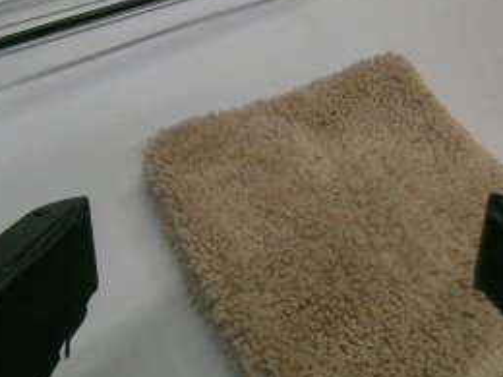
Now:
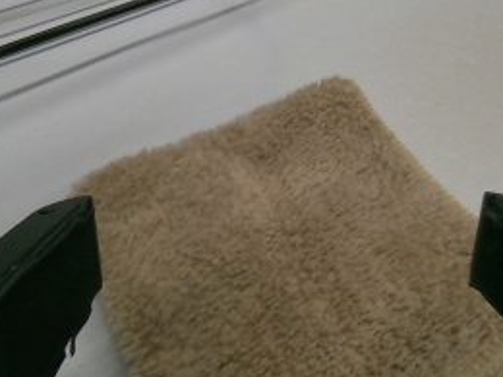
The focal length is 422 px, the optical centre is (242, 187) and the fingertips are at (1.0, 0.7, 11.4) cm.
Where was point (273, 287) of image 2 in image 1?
[344, 238]
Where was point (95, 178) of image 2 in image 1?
[171, 134]
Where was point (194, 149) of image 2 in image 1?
[259, 114]
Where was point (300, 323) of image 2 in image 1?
[373, 271]
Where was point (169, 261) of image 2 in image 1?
[244, 212]
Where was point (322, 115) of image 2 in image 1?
[377, 88]
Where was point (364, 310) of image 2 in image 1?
[431, 262]
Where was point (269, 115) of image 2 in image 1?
[328, 85]
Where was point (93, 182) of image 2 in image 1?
[170, 137]
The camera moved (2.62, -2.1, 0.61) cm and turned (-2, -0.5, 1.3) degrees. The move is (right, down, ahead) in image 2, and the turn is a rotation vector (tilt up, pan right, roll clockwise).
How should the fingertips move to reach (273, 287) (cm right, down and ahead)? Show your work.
In image 1: (344, 238)
Lens distortion: small
Without the rotation = (344, 238) rotated by (2, 0.5, -1.3) degrees = (349, 221)
Shift in x = 349 − 273 = 76 px
Pixels from centre = 349 − 242 = 107 px
Depth = (focal length × move right − pixels from centre × move ahead) / shift = (422 × 2.62 − 107 × 0.61) / 76 = (1105.64 − 65.27) / 76 = 1040.37 / 76 = 13.7 cm
Right of the camera = (x − centre x) × depth / focal length = (273 − 242) × 13.7 / 422 = 1.0 cm
Down from the camera = (y − centre y) × depth / focal length = (287 − 187) × 13.7 / 422 = 3.2 cm
Offset = (right, down, depth) − fingertips = (1.0, 3.2, 13.7) − (1.0, 0.7, 11.4) = (0.0, 2.5, 2.3) cm
Between the fingers? no
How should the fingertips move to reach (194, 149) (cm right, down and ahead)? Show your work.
In image 1: (259, 114)
Lens distortion: small
Without the rotation = (259, 114) rotated by (2, 0.5, -1.3) degrees = (261, 98)
Shift in x = 261 − 194 = 67 px
Pixels from centre = 261 − 242 = 19 px
Depth = (focal length × move right − pixels from centre × move ahead) / shift = (422 × 2.62 − 19 × 0.61) / 67 = (1105.64 − 11.59) / 67 = 1094.05 / 67 = 16.3 cm
Right of the camera = (x − centre x) × depth / focal length = (194 − 242) × 16.3 / 422 = -1.9 cm
Down from the camera = (y − centre y) × depth / focal length = (149 − 187) × 16.3 / 422 = -1.5 cm
Offset = (right, down, depth) − fingertips = (-1.9, -1.5, 16.3) − (1.0, 0.7, 11.4) = (-2.9, -2.2, 4.9) cm
Between the fingers? no
